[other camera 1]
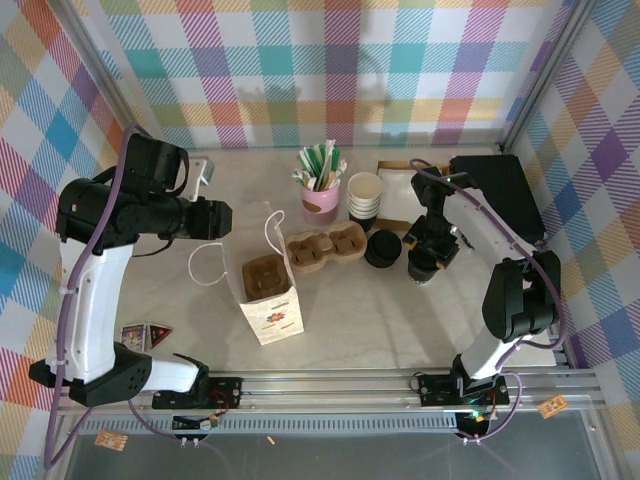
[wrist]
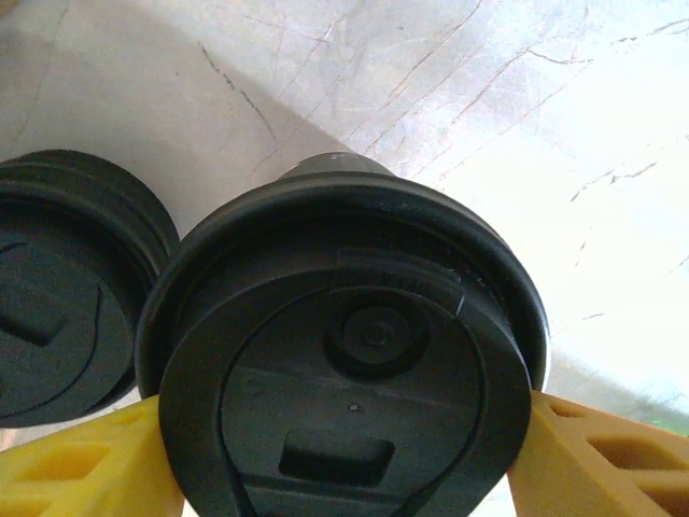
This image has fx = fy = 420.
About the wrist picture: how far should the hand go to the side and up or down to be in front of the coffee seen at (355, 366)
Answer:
Right 0.1 inches / up 0.8 inches
